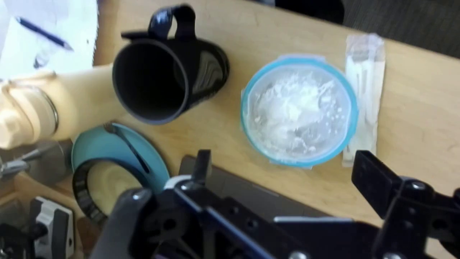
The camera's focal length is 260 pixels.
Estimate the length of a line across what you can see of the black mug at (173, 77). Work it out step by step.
True span ≈ 10.9 cm
Endpoints: (143, 31), (192, 107)
Span in the image = √((192 - 143)² + (107 - 31)²) = 90 px
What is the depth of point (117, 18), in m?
0.483
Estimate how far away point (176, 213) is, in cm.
11.3
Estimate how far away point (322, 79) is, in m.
0.384
